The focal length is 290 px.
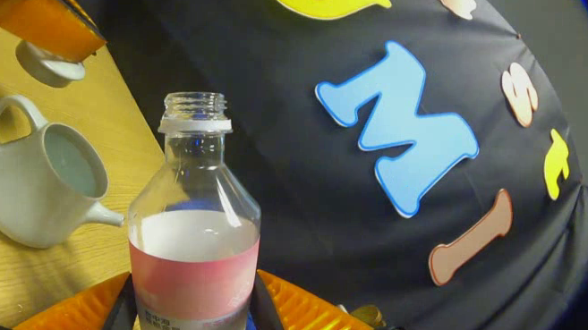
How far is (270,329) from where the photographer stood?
9.5 cm

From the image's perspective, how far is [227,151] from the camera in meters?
0.552

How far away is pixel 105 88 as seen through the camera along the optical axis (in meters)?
0.458

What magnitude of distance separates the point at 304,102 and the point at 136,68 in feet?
1.311

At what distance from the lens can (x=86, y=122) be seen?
32.4 centimetres

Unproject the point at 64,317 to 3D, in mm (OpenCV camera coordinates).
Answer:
(-78, 70, 68)

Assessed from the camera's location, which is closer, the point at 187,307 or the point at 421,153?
the point at 187,307

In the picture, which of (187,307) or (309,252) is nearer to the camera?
(187,307)

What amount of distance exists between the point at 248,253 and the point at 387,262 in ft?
1.770

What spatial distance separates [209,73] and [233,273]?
56.4 centimetres

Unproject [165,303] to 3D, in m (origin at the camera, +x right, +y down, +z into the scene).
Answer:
(-0.044, 0.061, 0.089)

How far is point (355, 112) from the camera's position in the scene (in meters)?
0.572

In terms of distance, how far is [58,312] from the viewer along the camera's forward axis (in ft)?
0.226

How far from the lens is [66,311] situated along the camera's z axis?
0.236ft

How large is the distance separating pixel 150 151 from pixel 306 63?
38.5cm

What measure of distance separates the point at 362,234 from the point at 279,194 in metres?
0.193

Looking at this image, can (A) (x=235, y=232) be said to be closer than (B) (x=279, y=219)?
Yes

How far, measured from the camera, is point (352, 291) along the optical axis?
1.788ft

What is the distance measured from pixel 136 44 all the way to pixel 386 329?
0.732m

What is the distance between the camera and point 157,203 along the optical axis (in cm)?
9.3

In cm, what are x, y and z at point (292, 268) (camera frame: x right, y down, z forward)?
(0.9, 23.2, 54.3)
